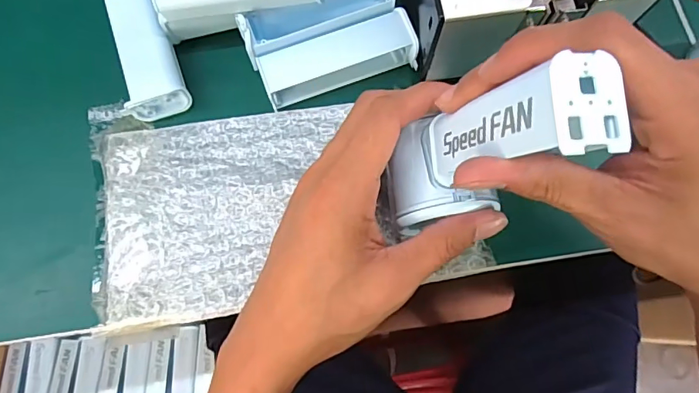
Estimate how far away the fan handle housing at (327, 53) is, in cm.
31.3
